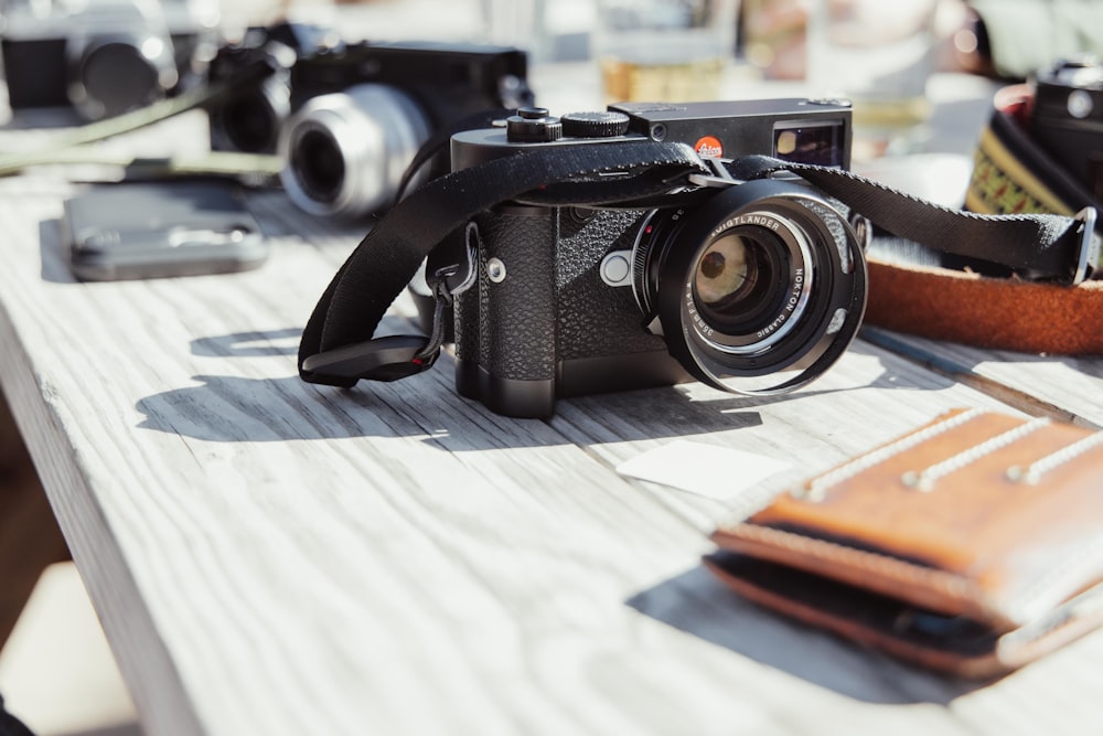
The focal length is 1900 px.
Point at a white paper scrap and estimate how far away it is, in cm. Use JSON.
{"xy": [700, 468], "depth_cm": 51.6}
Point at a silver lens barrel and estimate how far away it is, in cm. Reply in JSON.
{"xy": [351, 150], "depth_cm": 72.1}
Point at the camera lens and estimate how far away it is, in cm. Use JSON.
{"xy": [753, 286], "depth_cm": 56.3}
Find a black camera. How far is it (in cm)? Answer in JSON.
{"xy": [661, 262], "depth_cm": 54.0}
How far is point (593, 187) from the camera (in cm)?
53.2
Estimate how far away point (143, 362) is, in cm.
59.3
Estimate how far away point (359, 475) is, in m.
0.510
